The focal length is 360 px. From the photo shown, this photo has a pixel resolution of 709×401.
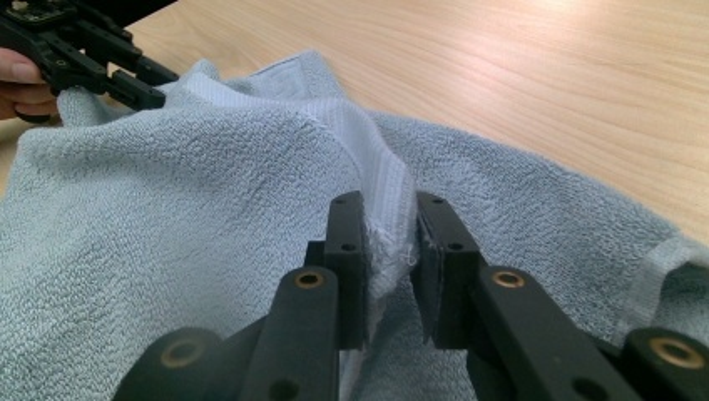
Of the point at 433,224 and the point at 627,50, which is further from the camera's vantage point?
the point at 627,50

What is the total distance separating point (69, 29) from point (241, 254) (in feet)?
0.86

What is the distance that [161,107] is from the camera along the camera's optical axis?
27.7 cm

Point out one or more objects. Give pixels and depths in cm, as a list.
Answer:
- hem (388, 226): 9.8 cm

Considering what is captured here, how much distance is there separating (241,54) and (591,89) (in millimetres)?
294

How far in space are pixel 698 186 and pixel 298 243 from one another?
190 millimetres

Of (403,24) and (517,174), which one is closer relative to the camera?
(517,174)

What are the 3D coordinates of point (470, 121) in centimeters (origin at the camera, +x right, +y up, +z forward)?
(7.4, 5.0, 23.0)

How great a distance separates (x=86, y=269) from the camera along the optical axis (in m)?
0.14

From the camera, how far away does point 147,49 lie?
1.322ft

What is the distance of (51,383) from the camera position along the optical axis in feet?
0.38

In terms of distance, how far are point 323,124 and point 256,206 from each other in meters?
0.05

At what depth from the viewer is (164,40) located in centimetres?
40.9

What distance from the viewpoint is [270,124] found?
0.16 m

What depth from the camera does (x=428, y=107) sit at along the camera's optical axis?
245 millimetres

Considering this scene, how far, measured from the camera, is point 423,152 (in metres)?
0.18

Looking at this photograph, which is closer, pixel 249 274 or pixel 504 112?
pixel 249 274

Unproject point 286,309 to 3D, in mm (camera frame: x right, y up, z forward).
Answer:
(-11, -19, 62)
